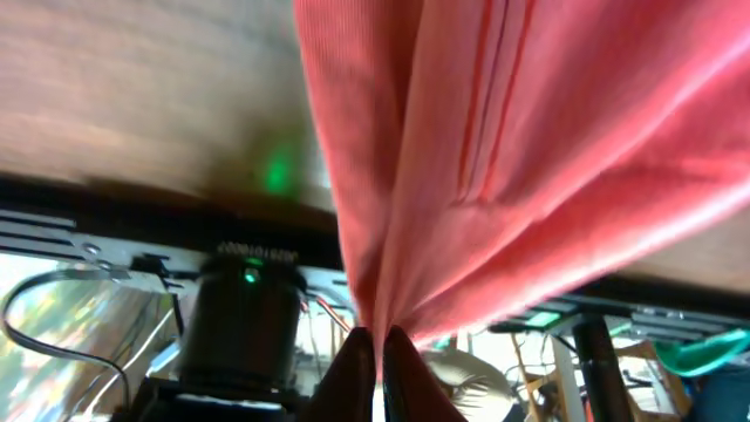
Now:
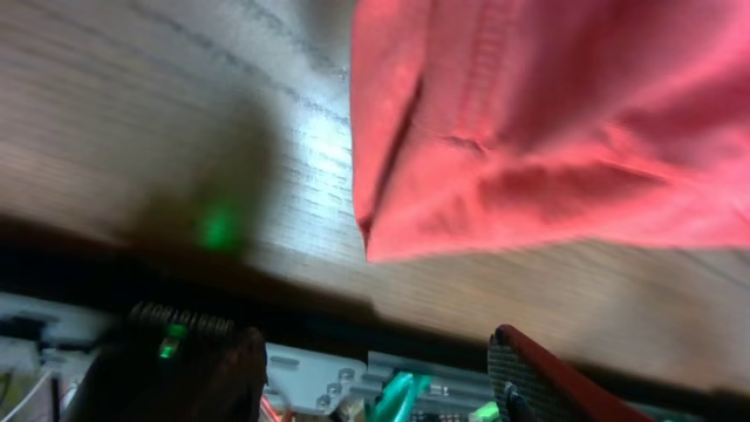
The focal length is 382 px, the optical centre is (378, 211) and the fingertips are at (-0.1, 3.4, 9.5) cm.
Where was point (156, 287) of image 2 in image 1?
[234, 228]
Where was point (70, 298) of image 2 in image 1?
[174, 242]
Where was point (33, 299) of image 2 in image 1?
[148, 243]
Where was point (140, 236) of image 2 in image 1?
[212, 189]
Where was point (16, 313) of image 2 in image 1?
[139, 255]
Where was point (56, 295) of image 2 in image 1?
[164, 240]
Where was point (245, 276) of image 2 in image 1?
[303, 214]
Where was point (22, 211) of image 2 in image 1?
[126, 177]
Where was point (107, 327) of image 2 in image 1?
[204, 262]
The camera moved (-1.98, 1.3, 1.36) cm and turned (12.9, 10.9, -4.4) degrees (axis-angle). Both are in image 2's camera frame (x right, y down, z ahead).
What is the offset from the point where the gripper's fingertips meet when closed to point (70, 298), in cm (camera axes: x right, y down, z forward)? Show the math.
In image 1: (174, 242)
Lens distortion: small
Corrected for the turn = (174, 242) rotated by (-12.9, -10.9, 4.4) degrees = (50, 320)
Parallax in y = 320 - 298 = 22 px
Pixels from centre = 320 - 211 = 109 px
Depth = (focal length * move down - pixels from centre * move ahead) / parallax = (382 * 1.3 - 109 * 1.36) / 22 = (496.6 - 148.24) / 22 = 348.36 / 22 = 15.8 cm
Right of the camera ~ -12.9 cm
Down from the camera ~ 3.7 cm
From the fingertips = (right, down, depth) - fingertips = (-12.9, 3.7, 15.8) - (-0.1, 3.4, 9.5) = (-12.8, 0.3, 6.3) cm
Would closing now pinch that exact spot? no
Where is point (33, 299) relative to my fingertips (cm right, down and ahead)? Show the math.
In image 1: (148, 243)
Lens distortion: small
Corrected for the turn = (148, 243) rotated by (-12.9, -10.9, 4.4) degrees = (14, 320)
Parallax in y = 320 - 299 = 21 px
Pixels from centre = 320 - 211 = 109 px
Depth = (focal length * move down - pixels from centre * move ahead) / parallax = (382 * 1.3 - 109 * 1.36) / 21 = (496.6 - 148.24) / 21 = 348.36 / 21 = 16.6 cm
Right of the camera ~ -15.2 cm
Down from the camera ~ 3.9 cm
From the fingertips = (right, down, depth) - fingertips = (-15.2, 3.9, 16.6) - (-0.1, 3.4, 9.5) = (-15.1, 0.5, 7.1) cm
Would closing now pinch that exact spot? no
